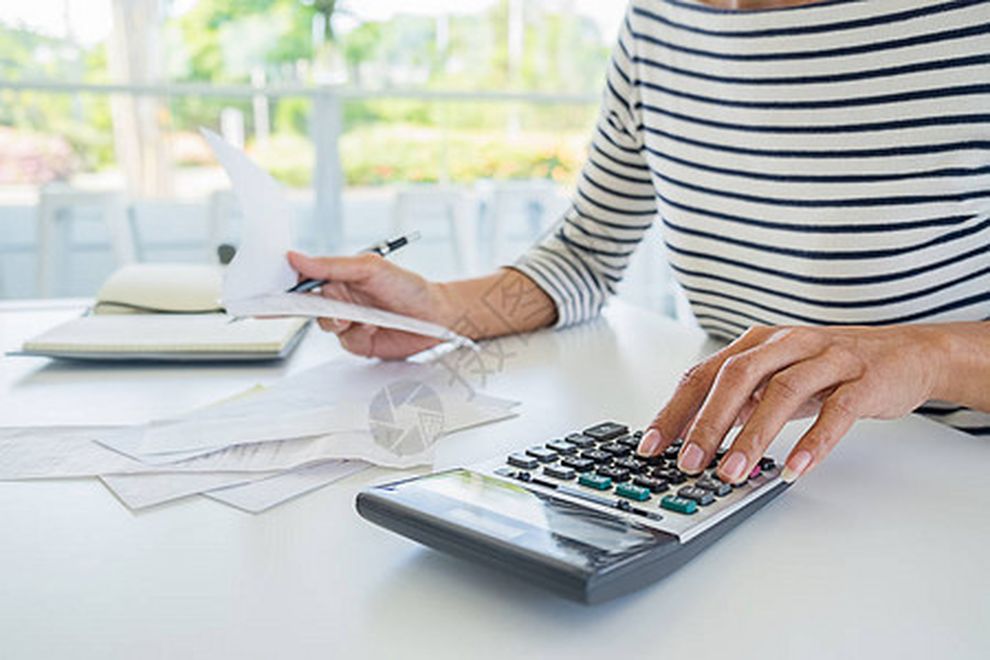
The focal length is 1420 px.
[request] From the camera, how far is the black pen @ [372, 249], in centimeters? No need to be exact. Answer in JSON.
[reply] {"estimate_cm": 92}
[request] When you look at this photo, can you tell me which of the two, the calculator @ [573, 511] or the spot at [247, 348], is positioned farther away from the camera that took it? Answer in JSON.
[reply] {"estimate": "spot at [247, 348]"}
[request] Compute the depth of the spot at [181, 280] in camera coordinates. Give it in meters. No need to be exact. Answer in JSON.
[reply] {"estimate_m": 1.01}
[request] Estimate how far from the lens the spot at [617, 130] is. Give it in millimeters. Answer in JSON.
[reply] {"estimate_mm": 1019}
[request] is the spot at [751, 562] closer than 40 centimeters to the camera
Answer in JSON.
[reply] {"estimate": false}
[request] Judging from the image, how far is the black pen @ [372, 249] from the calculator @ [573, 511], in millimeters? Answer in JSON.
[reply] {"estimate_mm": 365}
